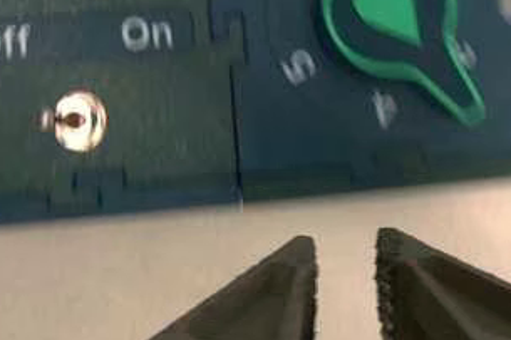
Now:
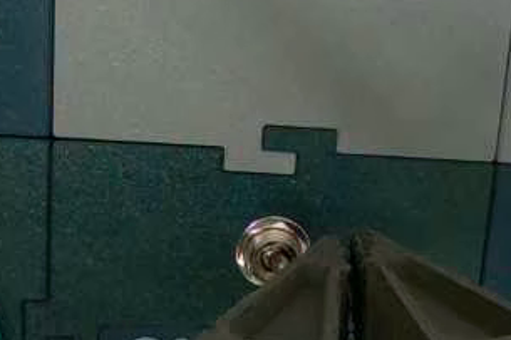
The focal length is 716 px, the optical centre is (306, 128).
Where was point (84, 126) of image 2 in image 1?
out of view
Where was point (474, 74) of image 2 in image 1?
out of view
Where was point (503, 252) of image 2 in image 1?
out of view
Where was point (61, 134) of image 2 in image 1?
out of view
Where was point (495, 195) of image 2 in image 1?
out of view
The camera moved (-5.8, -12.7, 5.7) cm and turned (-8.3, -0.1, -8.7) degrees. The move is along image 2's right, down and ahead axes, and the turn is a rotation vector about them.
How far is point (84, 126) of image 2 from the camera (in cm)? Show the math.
In image 1: out of view, so can't triangulate
Depth: about 15.4 cm
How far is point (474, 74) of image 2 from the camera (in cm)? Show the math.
In image 1: out of view, so can't triangulate
Depth: about 16.0 cm
